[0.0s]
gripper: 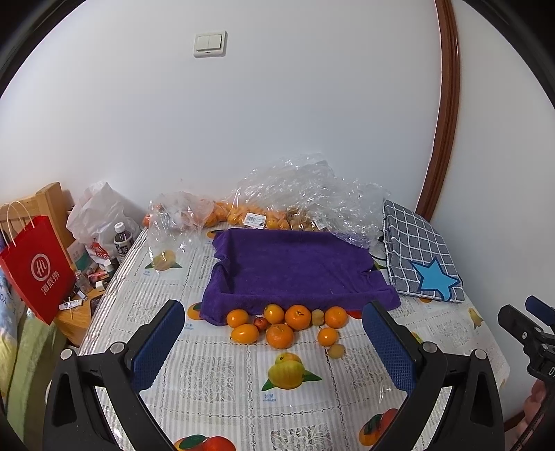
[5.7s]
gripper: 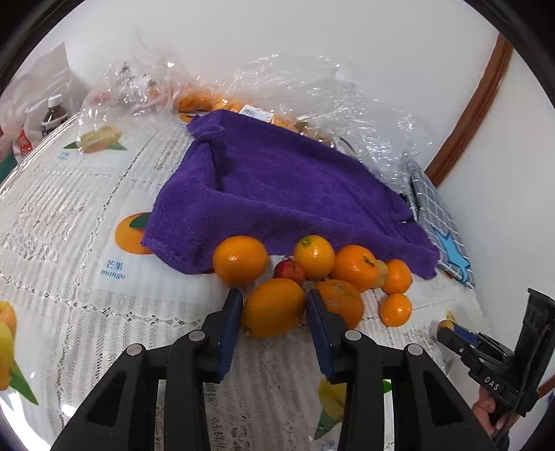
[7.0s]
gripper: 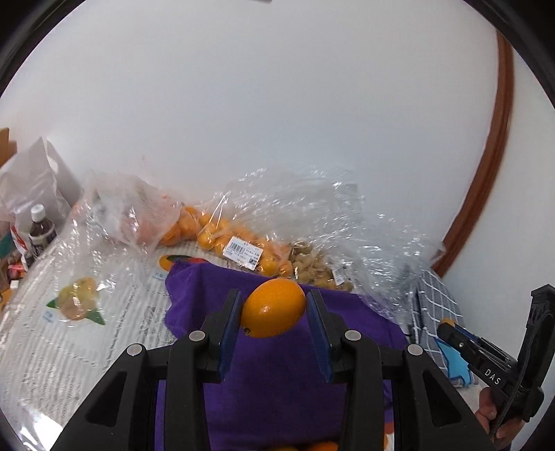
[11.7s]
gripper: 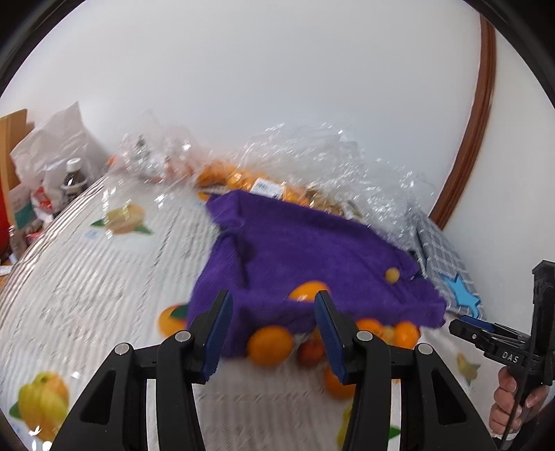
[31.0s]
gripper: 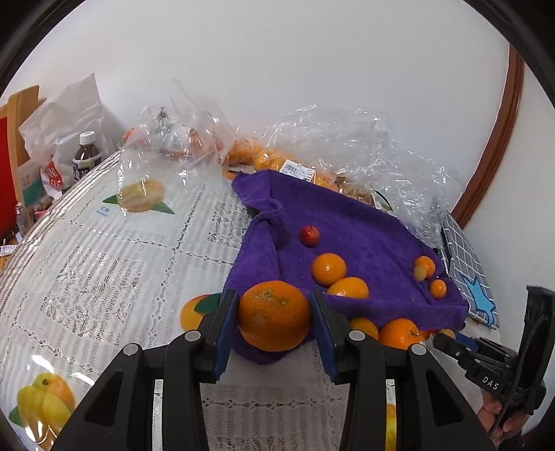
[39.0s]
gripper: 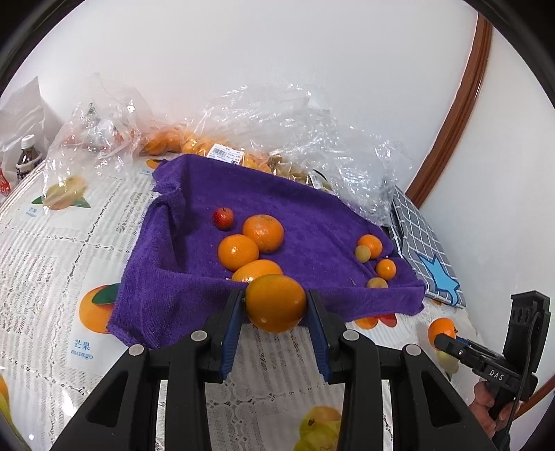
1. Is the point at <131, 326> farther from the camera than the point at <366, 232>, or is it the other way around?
point at <366, 232>
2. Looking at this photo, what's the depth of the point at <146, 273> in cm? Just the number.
11
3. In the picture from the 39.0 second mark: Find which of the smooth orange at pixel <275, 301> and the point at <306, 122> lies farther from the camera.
point at <306, 122>
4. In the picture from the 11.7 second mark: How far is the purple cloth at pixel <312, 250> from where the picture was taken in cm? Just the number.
31
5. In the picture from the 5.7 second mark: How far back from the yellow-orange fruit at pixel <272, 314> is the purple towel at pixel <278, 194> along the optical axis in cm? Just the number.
11
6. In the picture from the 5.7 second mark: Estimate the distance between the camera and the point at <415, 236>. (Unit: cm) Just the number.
29
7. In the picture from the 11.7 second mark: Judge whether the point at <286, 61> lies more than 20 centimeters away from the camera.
Yes
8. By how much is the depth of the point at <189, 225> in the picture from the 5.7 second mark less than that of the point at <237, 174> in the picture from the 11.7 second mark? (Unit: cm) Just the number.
27
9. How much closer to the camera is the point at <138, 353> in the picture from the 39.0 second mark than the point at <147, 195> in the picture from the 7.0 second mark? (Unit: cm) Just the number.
20
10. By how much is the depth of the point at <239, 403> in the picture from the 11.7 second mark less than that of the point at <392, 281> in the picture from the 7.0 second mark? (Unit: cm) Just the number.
24
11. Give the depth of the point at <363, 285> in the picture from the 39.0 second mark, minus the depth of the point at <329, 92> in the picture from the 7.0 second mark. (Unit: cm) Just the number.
-7
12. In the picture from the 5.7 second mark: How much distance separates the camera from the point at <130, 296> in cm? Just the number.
10
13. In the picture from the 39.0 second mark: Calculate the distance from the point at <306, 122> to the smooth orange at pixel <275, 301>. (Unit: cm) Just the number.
39
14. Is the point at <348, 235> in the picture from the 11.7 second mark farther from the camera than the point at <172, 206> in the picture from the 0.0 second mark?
No
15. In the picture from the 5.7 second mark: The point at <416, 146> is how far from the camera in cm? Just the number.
54
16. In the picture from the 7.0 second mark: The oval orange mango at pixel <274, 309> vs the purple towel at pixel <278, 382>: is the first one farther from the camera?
No
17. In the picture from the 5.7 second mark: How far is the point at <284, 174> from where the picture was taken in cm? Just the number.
26
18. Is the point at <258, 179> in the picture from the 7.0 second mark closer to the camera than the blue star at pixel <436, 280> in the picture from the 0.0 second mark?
Yes
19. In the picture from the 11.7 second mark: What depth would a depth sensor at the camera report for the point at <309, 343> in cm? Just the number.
16
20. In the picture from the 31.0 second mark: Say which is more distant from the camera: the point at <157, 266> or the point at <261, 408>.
point at <157, 266>
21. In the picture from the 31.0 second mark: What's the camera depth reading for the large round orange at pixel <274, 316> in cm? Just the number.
10
